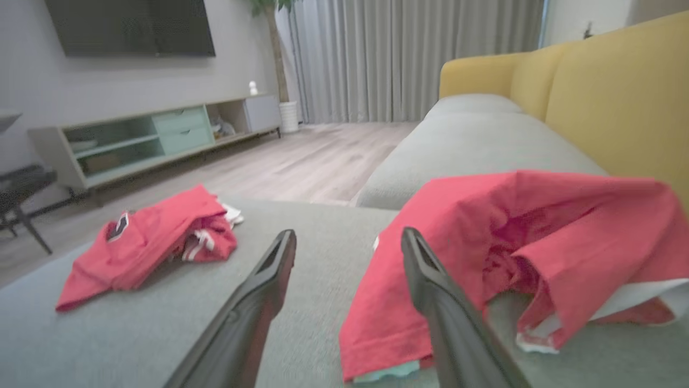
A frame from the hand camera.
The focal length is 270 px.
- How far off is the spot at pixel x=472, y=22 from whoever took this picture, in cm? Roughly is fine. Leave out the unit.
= 279
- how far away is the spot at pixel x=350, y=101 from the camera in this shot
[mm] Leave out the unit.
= 3628
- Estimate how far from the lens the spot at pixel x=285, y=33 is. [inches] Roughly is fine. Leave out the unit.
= 136
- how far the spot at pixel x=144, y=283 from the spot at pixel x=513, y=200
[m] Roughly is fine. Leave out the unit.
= 0.38
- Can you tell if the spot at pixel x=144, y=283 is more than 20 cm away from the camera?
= yes
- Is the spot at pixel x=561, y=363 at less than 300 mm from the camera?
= yes
